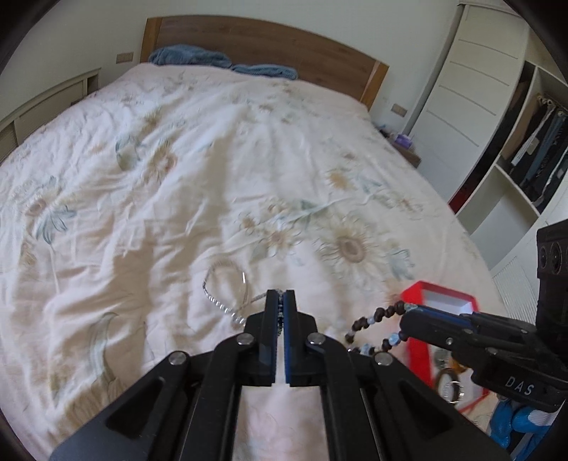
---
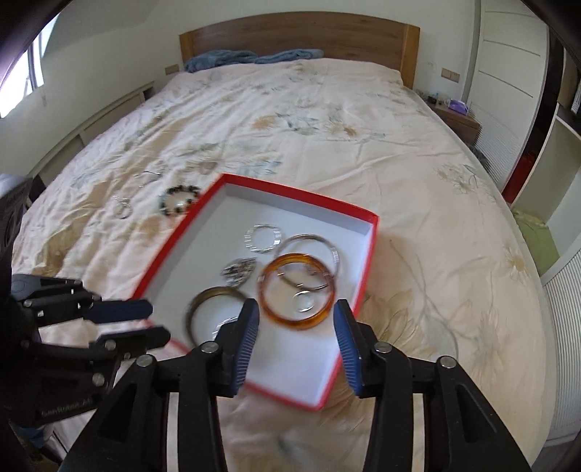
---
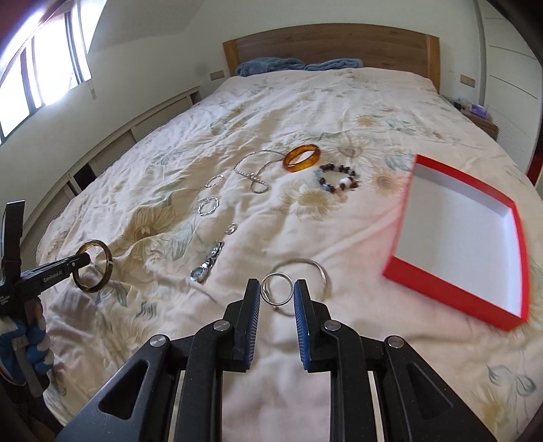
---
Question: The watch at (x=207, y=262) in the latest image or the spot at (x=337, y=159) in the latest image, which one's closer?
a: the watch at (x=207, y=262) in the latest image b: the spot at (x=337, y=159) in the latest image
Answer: a

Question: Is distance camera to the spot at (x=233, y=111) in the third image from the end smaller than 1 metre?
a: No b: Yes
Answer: b

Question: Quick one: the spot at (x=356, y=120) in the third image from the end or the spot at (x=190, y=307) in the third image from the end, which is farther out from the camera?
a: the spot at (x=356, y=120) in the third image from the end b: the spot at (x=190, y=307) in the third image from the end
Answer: a

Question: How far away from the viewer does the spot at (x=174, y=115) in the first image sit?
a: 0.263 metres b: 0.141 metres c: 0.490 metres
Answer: c

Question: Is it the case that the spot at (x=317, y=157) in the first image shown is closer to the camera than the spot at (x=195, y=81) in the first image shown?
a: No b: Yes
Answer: b

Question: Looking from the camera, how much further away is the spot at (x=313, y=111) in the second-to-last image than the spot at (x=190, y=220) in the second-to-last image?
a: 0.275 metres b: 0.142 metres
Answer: a

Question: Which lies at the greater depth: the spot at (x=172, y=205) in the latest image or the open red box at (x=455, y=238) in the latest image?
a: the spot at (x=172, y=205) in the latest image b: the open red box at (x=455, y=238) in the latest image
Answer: a

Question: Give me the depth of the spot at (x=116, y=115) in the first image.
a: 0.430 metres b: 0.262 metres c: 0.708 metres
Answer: a

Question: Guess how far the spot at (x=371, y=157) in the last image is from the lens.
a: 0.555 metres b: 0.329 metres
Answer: b

